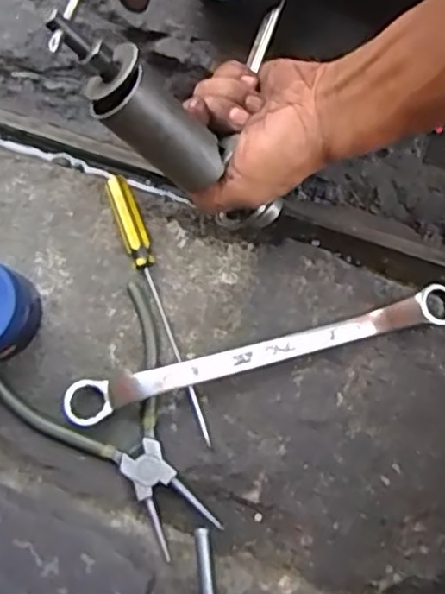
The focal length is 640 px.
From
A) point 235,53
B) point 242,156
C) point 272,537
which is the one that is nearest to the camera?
point 242,156

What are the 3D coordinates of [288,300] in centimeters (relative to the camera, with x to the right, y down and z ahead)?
(4.5, 0.2, 43.4)

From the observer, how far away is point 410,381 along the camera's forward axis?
0.42 m

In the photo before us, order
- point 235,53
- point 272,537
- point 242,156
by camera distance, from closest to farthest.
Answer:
point 242,156 → point 272,537 → point 235,53

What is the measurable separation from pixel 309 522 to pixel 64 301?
8.47 inches

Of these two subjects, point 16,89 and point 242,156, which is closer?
point 242,156

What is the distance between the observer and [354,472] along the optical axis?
417 millimetres

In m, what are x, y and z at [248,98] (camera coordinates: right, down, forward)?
(0.017, -0.129, 0.408)

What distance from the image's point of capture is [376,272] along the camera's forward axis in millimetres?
443

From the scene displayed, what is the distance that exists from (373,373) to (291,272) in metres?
0.09

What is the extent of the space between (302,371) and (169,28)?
28.0 centimetres

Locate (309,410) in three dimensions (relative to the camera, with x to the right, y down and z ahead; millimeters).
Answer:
(58, 73, 425)

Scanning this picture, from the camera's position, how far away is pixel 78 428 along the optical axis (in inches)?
16.74

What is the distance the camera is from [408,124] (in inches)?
13.83

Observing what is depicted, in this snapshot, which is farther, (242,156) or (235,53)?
(235,53)

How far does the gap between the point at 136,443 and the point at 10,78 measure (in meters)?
0.29

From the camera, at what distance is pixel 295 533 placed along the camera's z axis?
0.42 metres

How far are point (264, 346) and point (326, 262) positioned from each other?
7.4 cm

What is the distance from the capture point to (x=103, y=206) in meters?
0.46

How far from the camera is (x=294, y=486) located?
16.46 inches

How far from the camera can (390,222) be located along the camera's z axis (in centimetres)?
46.1

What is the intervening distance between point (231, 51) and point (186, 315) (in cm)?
20.3
